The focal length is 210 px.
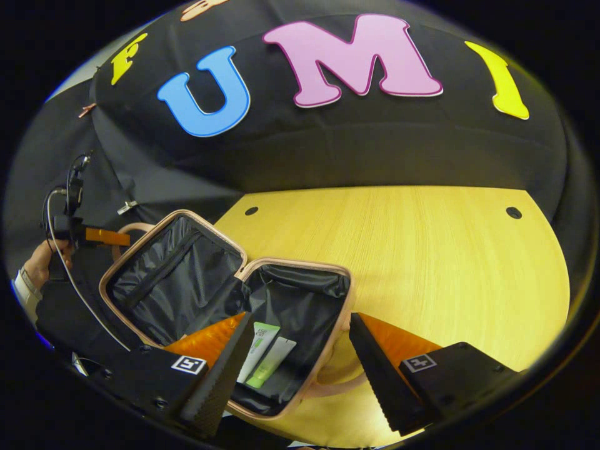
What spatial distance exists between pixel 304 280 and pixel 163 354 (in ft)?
1.050

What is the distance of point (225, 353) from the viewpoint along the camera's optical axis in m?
0.081

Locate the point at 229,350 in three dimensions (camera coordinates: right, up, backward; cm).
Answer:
(-3.9, -7.8, -8.5)

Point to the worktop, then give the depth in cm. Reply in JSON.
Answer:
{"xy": [426, 262], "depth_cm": 34.8}

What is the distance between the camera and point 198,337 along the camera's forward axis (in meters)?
0.095

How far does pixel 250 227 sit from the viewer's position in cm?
65.8

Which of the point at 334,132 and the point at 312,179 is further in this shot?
the point at 312,179

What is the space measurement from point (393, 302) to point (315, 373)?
19.7 cm

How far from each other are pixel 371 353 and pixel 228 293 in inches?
12.89

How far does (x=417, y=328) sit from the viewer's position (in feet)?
0.817

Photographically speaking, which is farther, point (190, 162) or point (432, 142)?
point (190, 162)

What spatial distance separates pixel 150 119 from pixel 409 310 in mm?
958

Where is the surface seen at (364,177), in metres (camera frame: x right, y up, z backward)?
(0.198, 0.166, -0.581)

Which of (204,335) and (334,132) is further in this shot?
(334,132)

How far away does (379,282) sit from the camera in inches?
13.92

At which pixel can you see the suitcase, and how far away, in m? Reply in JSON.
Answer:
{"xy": [220, 294], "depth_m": 0.346}

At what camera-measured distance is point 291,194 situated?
752mm

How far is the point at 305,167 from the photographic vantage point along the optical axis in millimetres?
601

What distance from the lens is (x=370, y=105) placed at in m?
0.366
